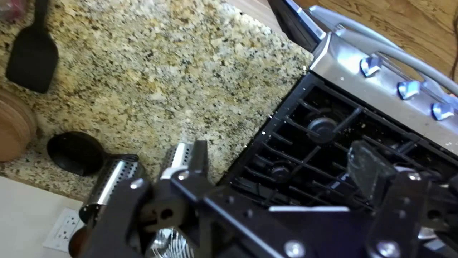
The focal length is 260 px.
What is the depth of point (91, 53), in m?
0.607
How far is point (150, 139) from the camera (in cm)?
75.5
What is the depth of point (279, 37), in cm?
58.5
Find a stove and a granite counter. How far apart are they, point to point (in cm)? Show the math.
Stove: at (321, 143), depth ≈ 74.4 cm
Granite counter: at (161, 71), depth ≈ 63.2 cm
Difference across the image ≈ 46.1 cm
Depth difference = 74.4 - 63.2 = 11.2 cm
Total distance = sqrt(difference across the image^2 + depth difference^2) = sqrt(46.1^2 + 11.2^2) = 47.4 cm
